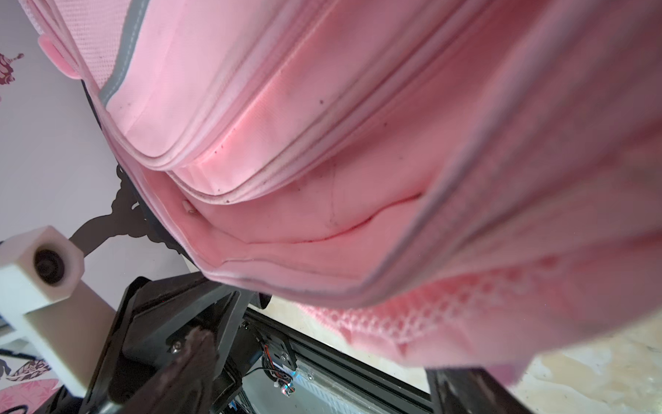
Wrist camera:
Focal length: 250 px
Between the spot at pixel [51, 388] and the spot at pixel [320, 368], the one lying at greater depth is the spot at pixel [51, 388].
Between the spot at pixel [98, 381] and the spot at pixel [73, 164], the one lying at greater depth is the spot at pixel [73, 164].
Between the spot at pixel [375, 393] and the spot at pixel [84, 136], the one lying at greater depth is the spot at pixel [84, 136].
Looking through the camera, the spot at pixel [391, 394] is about 0.294 meters away.
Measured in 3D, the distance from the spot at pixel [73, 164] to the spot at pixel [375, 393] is 0.686 meters.
